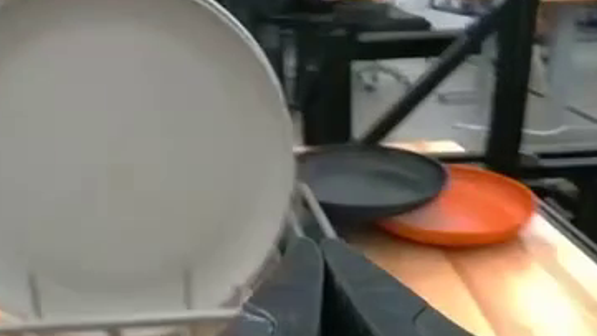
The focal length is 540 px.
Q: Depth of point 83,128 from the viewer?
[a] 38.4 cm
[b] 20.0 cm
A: a
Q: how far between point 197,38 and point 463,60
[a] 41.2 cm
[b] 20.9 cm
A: a
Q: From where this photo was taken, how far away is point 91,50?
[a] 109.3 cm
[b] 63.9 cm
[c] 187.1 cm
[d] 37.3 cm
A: d
